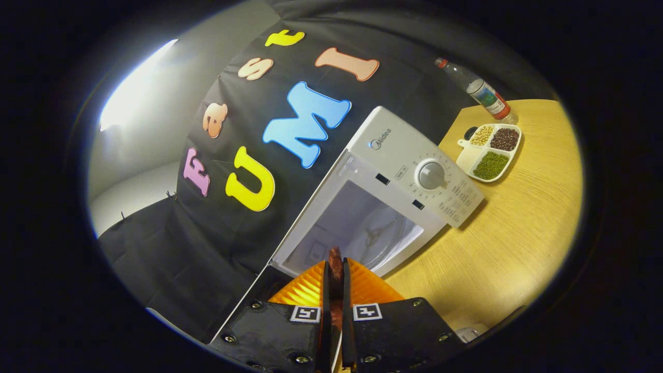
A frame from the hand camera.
Relative to the camera, is the spot at pixel [316, 183] nearer than the white microwave at [414, 155]?
No

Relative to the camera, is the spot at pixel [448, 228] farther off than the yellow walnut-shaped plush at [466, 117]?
This photo doesn't show any yellow walnut-shaped plush.

